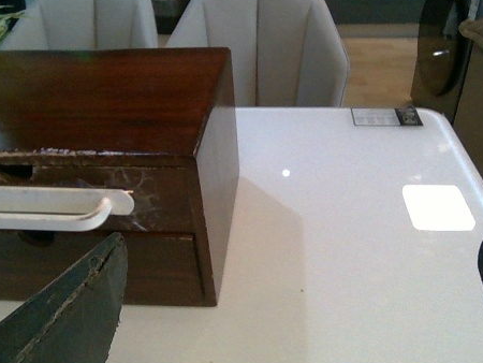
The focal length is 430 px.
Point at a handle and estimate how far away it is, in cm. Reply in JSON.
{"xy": [24, 206], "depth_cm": 39.7}
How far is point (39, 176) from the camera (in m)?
0.386
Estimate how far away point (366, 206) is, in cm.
64.3
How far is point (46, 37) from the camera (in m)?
1.152
